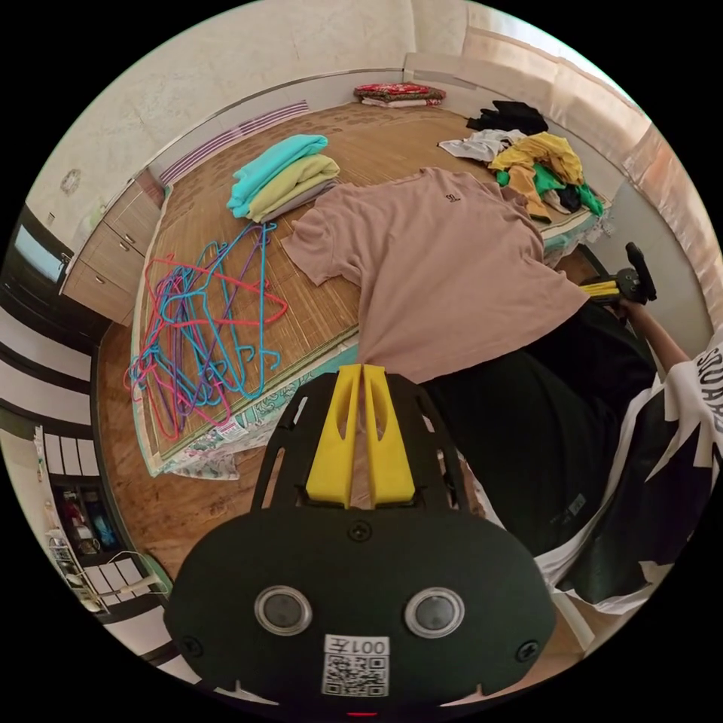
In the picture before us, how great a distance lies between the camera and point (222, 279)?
38.8 cm

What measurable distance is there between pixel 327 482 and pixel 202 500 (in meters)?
1.390

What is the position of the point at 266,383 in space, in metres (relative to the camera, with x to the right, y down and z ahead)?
(-0.162, 0.028, 0.322)

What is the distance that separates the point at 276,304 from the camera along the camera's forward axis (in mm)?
358

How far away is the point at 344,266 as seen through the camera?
347 millimetres

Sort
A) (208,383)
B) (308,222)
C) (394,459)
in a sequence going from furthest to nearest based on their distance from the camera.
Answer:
(308,222)
(208,383)
(394,459)

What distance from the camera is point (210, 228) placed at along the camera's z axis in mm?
482

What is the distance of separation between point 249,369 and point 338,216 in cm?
34.8

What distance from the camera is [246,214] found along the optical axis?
0.389 meters

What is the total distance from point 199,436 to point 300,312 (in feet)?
0.994

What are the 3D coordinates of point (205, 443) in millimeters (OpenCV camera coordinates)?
(-306, 146, 322)

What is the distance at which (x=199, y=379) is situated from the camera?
0.332 m

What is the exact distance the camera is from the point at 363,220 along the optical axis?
1.192 feet

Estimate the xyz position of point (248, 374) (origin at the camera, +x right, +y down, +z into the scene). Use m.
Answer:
(-0.199, 0.014, 0.328)

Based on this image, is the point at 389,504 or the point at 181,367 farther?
the point at 181,367

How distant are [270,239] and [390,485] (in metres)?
0.535

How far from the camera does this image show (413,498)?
63mm

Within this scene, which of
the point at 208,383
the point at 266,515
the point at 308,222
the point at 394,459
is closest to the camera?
the point at 266,515

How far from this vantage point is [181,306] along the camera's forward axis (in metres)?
0.379

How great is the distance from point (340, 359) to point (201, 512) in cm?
131.3

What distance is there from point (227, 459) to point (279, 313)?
0.537m

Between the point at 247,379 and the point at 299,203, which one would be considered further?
the point at 299,203

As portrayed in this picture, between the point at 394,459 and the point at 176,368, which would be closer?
the point at 394,459
